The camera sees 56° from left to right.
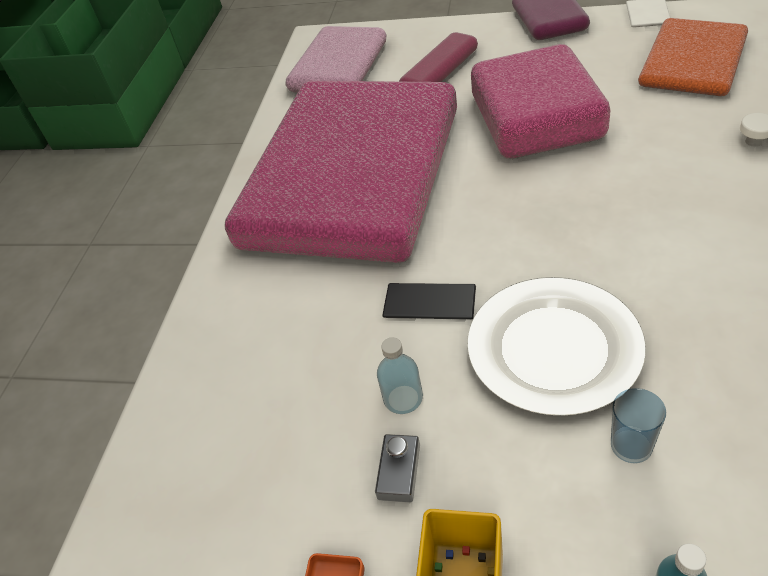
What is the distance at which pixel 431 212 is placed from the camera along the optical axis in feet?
4.384

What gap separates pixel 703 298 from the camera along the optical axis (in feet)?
3.643

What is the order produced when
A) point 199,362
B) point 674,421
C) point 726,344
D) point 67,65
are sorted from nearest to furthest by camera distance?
point 674,421, point 726,344, point 199,362, point 67,65

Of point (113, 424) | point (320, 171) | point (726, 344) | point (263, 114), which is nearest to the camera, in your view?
point (726, 344)

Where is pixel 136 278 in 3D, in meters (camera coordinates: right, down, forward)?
(-0.865, -0.033, 2.497)

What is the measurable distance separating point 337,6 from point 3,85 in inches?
66.04

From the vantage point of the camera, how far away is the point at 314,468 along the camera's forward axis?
3.310 ft

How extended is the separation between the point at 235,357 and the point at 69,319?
1.485 metres

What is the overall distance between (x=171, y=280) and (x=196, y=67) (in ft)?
4.750

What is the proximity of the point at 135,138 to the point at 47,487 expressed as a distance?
159.3cm

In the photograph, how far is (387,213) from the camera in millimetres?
1231

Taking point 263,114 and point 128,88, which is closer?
point 263,114

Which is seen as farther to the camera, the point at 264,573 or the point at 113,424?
the point at 113,424

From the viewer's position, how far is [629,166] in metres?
1.343

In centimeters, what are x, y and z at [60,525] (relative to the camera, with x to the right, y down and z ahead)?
(-85.5, 62.7, 188.7)

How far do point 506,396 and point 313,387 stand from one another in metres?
0.296

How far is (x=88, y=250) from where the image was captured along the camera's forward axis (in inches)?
103.89

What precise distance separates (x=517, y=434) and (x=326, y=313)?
0.385m

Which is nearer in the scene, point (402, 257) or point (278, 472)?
point (278, 472)

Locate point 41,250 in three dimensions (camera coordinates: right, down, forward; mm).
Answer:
(-1284, -141, 2679)

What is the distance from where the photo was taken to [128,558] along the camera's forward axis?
958 millimetres

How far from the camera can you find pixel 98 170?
298.2 centimetres

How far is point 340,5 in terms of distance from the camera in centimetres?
367.6
